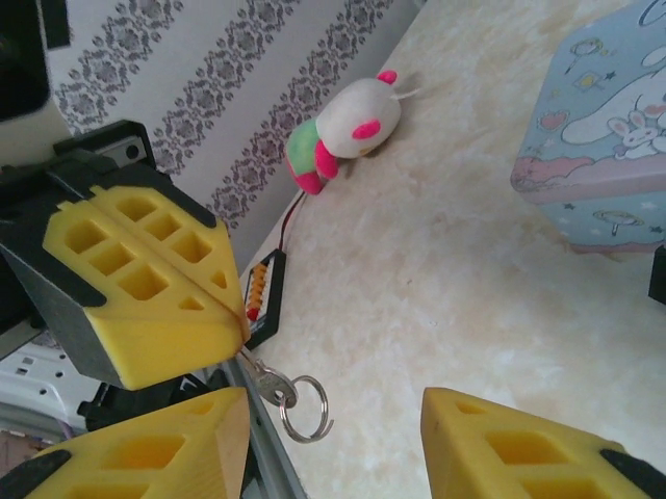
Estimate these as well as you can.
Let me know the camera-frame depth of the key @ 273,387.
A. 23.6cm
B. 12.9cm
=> B
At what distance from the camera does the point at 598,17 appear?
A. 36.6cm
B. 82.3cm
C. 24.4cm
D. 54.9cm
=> A
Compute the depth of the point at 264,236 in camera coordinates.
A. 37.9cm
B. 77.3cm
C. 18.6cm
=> B
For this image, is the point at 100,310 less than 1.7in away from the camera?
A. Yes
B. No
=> B
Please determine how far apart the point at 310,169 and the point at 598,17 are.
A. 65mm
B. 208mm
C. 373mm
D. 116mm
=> C
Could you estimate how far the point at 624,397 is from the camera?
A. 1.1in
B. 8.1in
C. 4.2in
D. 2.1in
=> B
